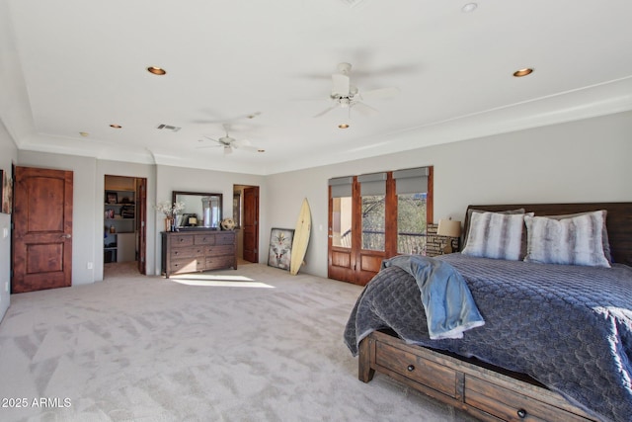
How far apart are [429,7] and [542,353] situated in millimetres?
2115

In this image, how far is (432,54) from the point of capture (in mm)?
2576

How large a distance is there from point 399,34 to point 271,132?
9.74 ft

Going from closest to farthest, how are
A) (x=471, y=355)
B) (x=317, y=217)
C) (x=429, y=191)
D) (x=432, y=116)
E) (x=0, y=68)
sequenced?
(x=471, y=355)
(x=0, y=68)
(x=432, y=116)
(x=429, y=191)
(x=317, y=217)

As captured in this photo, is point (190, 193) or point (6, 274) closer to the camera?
point (6, 274)

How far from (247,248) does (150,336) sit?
5.32 metres

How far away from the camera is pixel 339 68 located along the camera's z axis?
8.97 feet

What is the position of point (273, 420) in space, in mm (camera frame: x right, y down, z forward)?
(-274, 1337, 2018)

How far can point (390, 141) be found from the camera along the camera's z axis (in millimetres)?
5234

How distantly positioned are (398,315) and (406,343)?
19 centimetres

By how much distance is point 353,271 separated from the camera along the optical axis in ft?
19.6

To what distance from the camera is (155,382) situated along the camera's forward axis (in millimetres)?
2439

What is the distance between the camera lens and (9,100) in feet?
11.4

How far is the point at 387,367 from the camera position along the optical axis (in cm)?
233

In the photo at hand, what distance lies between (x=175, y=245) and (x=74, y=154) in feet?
7.85

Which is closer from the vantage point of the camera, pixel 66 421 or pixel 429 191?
pixel 66 421

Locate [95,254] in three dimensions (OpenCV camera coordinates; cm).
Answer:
(-414, 81, 593)

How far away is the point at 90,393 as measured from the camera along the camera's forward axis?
7.52 feet

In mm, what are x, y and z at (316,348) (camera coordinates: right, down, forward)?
(5, 1329, 3059)

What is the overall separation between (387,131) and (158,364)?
13.6 feet

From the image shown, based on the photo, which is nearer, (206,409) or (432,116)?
(206,409)

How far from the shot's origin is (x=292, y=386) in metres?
2.39

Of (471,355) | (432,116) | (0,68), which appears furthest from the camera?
(432,116)
